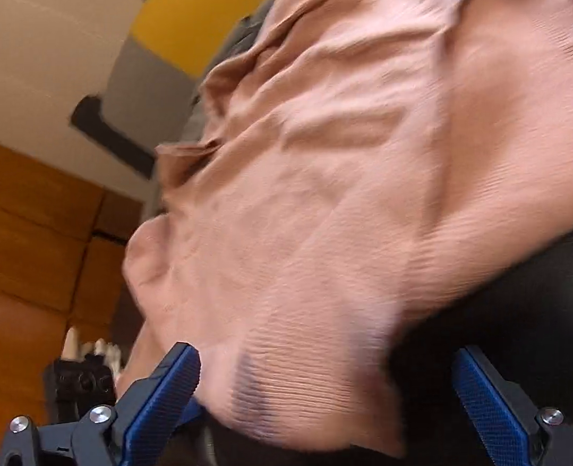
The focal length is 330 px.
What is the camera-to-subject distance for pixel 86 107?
3.508 ft

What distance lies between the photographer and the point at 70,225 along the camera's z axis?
1296mm

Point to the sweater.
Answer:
(377, 155)

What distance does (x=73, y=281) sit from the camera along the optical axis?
3.878ft

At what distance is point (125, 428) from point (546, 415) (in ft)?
0.366

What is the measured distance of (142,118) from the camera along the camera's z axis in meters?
1.080

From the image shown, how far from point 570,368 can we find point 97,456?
144 millimetres

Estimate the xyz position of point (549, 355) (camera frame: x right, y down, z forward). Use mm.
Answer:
(92, 43, 81)

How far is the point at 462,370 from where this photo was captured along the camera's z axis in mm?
92

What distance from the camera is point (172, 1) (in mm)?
765

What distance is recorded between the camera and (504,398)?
67 millimetres

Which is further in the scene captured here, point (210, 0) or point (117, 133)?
point (117, 133)

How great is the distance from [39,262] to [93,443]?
146.0 centimetres

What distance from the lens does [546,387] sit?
0.078m

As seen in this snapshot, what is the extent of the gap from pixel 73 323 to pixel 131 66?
1.000 meters

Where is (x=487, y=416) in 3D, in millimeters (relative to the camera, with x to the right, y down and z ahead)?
(58, 55, 72)

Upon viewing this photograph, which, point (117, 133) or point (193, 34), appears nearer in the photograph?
point (193, 34)
